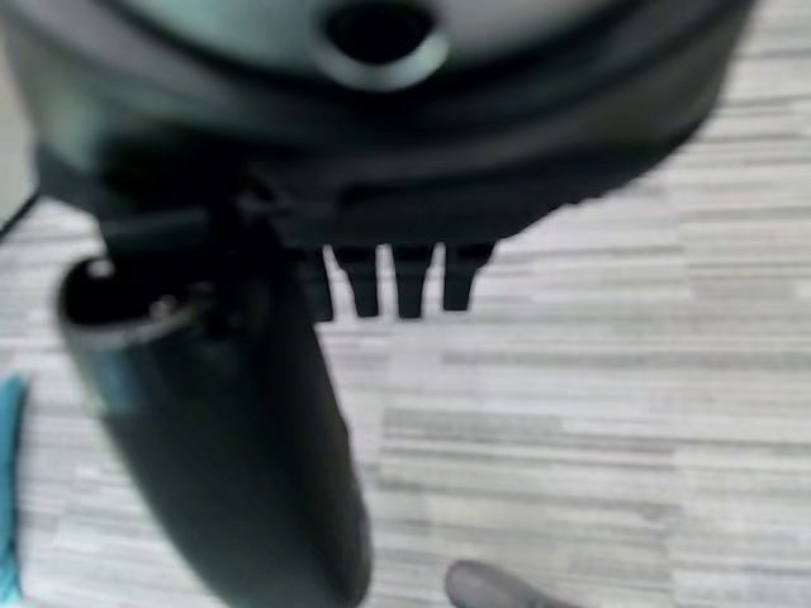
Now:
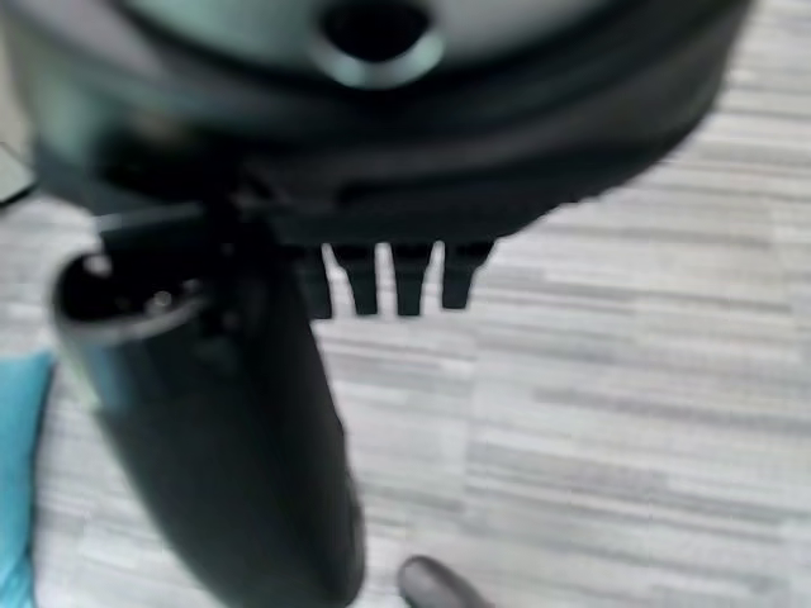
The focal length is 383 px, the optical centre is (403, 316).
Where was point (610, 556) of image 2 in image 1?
[507, 493]
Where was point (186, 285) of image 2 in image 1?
on the gripper
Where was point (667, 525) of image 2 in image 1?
[559, 459]
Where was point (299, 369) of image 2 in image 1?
on the gripper
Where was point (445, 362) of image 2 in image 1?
[358, 339]
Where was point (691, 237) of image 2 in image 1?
hidden
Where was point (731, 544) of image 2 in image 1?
[621, 471]
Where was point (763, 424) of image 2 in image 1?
[648, 357]
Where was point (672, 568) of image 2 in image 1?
[565, 498]
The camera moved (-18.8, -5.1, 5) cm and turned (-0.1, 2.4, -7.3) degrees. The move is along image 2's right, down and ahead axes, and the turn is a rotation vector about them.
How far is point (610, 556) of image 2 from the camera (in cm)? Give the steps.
Match in image 1: (507, 493)
Lens distortion: small
With the camera's turn undone = (507, 493) rotated by (0.1, -2.4, 7.3) degrees = (467, 501)
Disparity in x = 467 - 610 = -143 px
Pixels from centre = 467 - 403 = 64 px
Depth = (focal length * move right - pixels from centre * move ahead) / disparity = (383 * (-18.8) - 64 * 5) / (-143) = (-7200.4 - 320) / (-143) = -7520.4 / (-143) = 52.6 cm
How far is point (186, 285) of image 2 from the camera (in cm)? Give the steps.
Match in image 1: it moves with the camera, so can't triangulate
Estimated depth ≈ 6.3 cm
